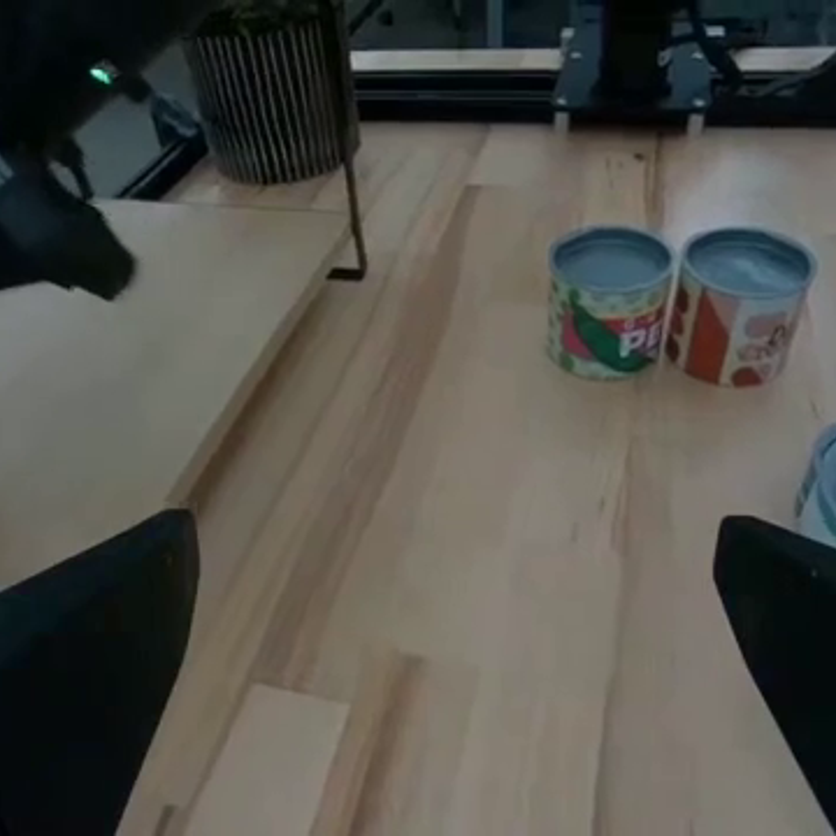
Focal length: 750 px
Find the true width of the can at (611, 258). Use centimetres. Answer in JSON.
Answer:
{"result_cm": 5.8}
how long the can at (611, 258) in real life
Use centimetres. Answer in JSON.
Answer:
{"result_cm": 8.1}
